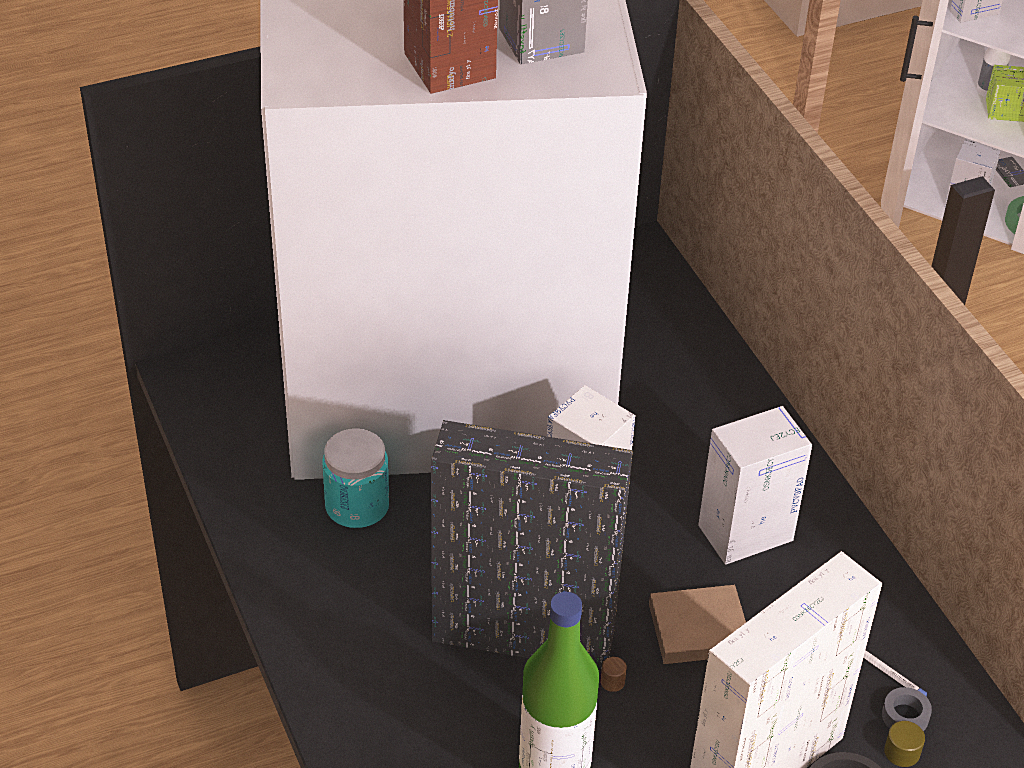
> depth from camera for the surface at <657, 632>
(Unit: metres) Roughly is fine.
Approximately 2.2 meters
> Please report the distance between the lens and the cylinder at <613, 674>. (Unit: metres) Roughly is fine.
Approximately 2.2 meters
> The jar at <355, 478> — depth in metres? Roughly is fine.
Approximately 2.3 meters
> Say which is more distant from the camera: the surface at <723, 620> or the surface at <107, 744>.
The surface at <107, 744>
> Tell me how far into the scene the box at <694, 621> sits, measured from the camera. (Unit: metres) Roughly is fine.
Approximately 2.2 meters
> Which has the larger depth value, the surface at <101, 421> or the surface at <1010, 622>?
The surface at <101, 421>
